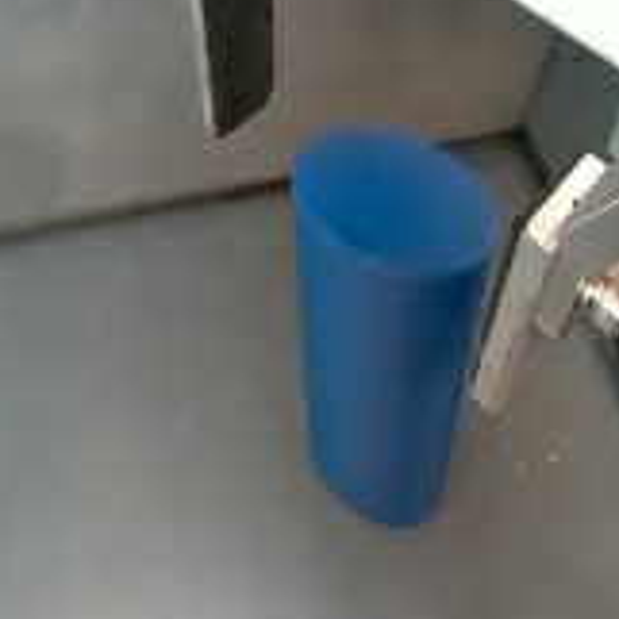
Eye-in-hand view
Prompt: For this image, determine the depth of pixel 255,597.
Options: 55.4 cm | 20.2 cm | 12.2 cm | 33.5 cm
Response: 20.2 cm

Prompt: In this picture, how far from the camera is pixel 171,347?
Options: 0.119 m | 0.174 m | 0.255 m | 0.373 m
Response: 0.255 m

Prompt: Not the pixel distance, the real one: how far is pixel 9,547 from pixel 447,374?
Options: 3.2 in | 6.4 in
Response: 6.4 in

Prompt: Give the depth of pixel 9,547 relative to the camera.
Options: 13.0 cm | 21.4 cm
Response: 21.4 cm

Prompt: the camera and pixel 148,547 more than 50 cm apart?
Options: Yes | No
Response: No

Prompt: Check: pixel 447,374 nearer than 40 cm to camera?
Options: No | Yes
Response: Yes

